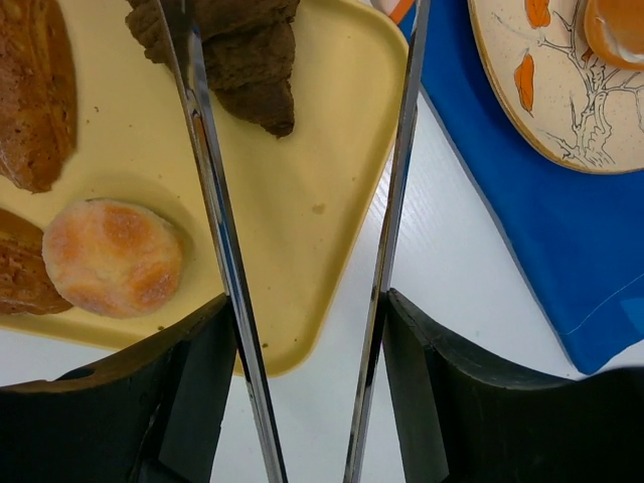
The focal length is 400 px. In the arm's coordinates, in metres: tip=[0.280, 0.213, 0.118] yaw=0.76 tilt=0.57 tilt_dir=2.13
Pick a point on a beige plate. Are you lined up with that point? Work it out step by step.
Beige plate: at (303, 188)
Where the gripper would land: (295, 230)
Error right in the picture ≈ 0.004 m
Error up in the picture ≈ 0.025 m
Picture right, in the arm's axes = (cos(yaw), sin(yaw)) = (cos(0.76), sin(0.76)) = (0.725, 0.689)
Picture up, in the arm's axes = (-sin(yaw), cos(yaw)) = (-0.689, 0.725)
Move = error right × picture right + error up × picture up = 0.004 × (0.725, 0.689) + 0.025 × (-0.689, 0.725) = (-0.014, 0.021) m
Target = tip + move = (0.280, 0.213) + (-0.014, 0.021) = (0.266, 0.234) m
Length of the move = √((-0.014)² + 0.021²) = 0.025 m
Lined up (within 0.02 m)? 0.025 ≥ 0.02, so no
